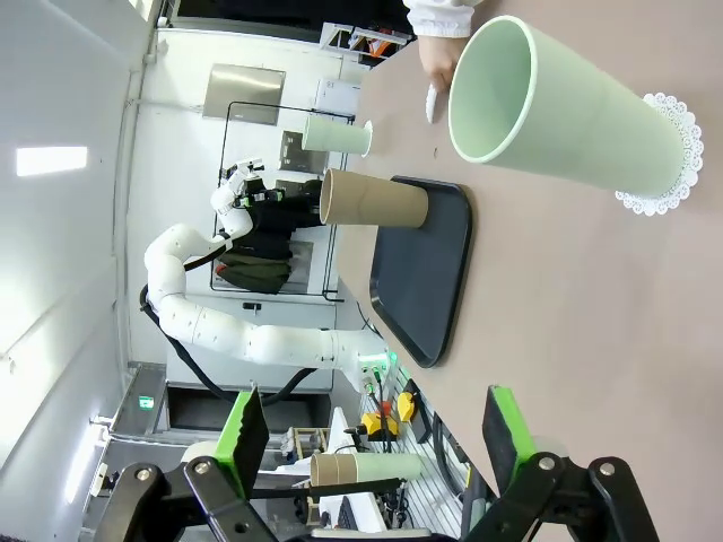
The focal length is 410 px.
To group a napkin with the bright rectangular ceiling light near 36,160, which side of the photo, left or right, should it be placed on?
[A] right
[B] left
B

Which side, right or left, should the arm veer to deliberately nudge the bright rectangular ceiling light?
[A] right
[B] left
B

Pushing it toward the image centre, which direction does the pale mint green cup near 533,107 go: right or left?
[A] right
[B] left
B

After exchanging the positions of the brown cup near 355,198 and the pale mint green cup near 533,107, would the camera see the pale mint green cup near 533,107 as the nearer of the two?
[A] yes
[B] no
B

In 'the pale mint green cup near 533,107 is ___ the camera than the bright rectangular ceiling light', which phrase, farther from or closer to, would make the sentence wrong?
[A] closer to
[B] farther from
B

After the wrist spins the camera 180 degrees about its viewing axis, where does the white coaster near 673,110 appear, left or right?
[A] left
[B] right
A

